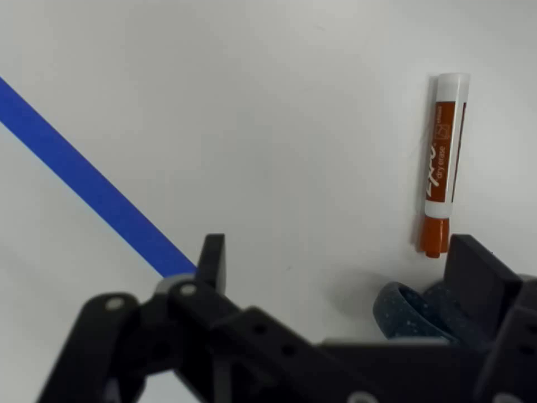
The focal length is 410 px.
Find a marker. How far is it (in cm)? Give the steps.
Position in the image: (452, 90)
Endpoints: (430, 257), (454, 73)
Span in pixels = sqrt((454 - 430)**2 + (257 - 73)**2) = 186 px
Real span ~ 12.4 cm
Distance from the camera = focal length * real span / span in pixels = 410 * 12.4 / 186 = 27.3 cm
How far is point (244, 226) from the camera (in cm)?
29.4
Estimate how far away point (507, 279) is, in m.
0.13
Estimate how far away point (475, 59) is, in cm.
26.5
